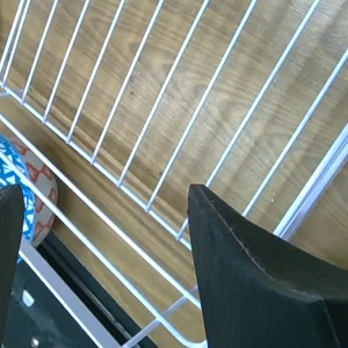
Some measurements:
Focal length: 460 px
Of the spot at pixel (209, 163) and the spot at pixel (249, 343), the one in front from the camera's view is the spot at pixel (249, 343).
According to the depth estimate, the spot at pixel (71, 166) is 39.0 cm from the camera.
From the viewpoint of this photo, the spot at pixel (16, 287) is 45.7 cm away.
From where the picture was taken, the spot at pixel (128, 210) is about 36.4 cm away.
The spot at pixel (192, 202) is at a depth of 14.0 cm.
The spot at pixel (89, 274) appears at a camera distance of 39.8 cm.
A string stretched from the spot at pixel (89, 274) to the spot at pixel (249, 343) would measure 33.3 cm.
